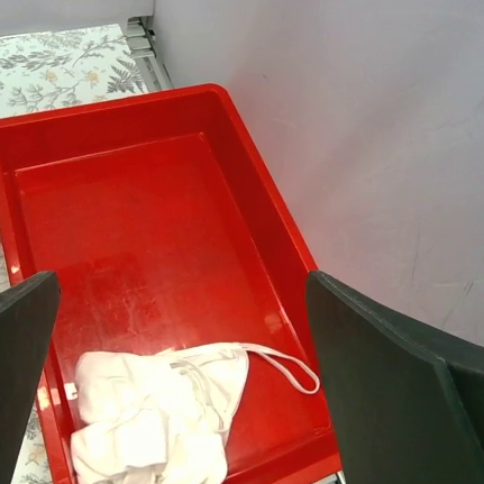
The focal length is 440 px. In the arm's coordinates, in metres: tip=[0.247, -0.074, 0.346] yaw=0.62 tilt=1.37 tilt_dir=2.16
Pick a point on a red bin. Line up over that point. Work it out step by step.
Red bin: pixel (163, 221)
Spot straight below the gripper: (137, 395)
Gap right in the image ~ 0.022 m
Gap up in the image ~ 0.205 m
Image right, in the arm's axes = (cos(yaw), sin(yaw)) = (cos(0.62), sin(0.62)) = (0.814, 0.581)
Image up, in the arm's axes = (-sin(yaw), cos(yaw)) = (-0.581, 0.814)
Move = gap right * image right + gap up * image up = 0.022 * (0.814, 0.581) + 0.205 * (-0.581, 0.814) = (-0.101, 0.180) m
New position = tip + move = (0.247, -0.074) + (-0.101, 0.180) = (0.146, 0.106) m
Length of the move = sqrt((-0.101)**2 + 0.180**2) = 0.206 m
Already lined up (within 0.02 m)? 0.206 >= 0.02, so no
